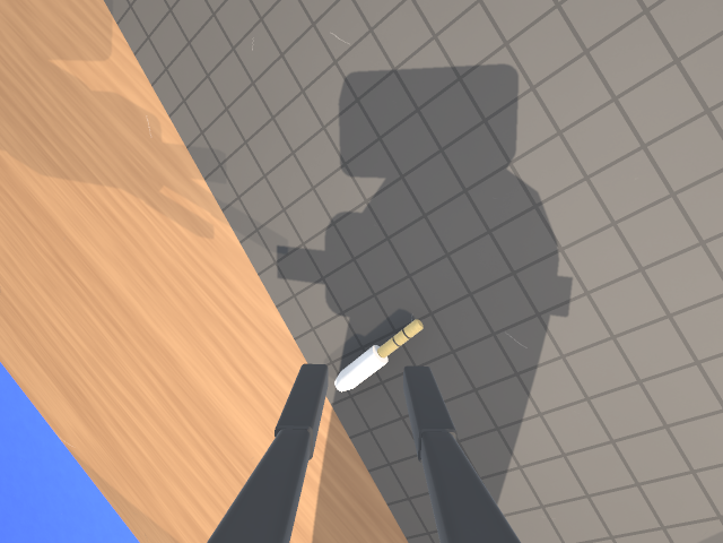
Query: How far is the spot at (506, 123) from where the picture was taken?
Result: The camera sees the spot at (506, 123) at a depth of 176 millimetres.
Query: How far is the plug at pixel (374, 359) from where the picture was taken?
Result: The camera sees the plug at pixel (374, 359) at a depth of 207 millimetres.
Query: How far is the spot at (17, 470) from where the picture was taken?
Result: The camera sees the spot at (17, 470) at a depth of 1863 millimetres.
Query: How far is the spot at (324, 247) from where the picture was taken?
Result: The camera sees the spot at (324, 247) at a depth of 220 millimetres.
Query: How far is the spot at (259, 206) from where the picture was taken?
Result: The camera sees the spot at (259, 206) at a depth of 231 millimetres.
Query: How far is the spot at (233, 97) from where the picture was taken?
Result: The camera sees the spot at (233, 97) at a depth of 225 millimetres.
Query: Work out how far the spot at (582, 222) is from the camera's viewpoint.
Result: The depth of the spot at (582, 222) is 172 millimetres.
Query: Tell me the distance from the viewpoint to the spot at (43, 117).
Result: The distance from the camera to the spot at (43, 117) is 286 millimetres.
